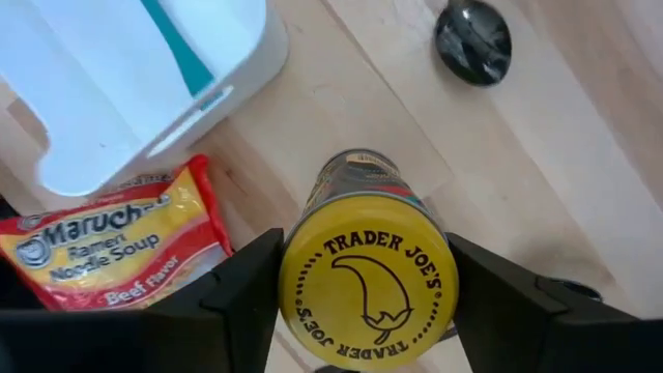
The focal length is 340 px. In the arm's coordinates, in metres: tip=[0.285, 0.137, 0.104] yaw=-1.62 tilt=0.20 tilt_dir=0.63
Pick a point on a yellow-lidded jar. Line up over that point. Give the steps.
Yellow-lidded jar: pixel (365, 282)
Going straight down, the gripper lands at: (364, 244)
Offset right in the picture ≈ 0.001 m
Offset up in the picture ≈ 0.000 m
Picture right, in the arm's axes = (cos(yaw), sin(yaw)) = (cos(-1.62), sin(-1.62)) = (-0.049, -0.999)
Picture up, in the arm's axes = (-sin(yaw), cos(yaw)) = (0.999, -0.049)
Move = offset right × picture right + offset up × picture up = 0.001 × (-0.049, -0.999) + 0.000 × (0.999, -0.049) = (0.000, -0.001) m
Goal = tip + move = (0.285, 0.137) + (0.000, -0.001) = (0.285, 0.136) m
Length of the move = √(0.000² + (-0.001)²) = 0.001 m
Lined up before moving (within 0.02 m)? 0.001 < 0.02, so yes
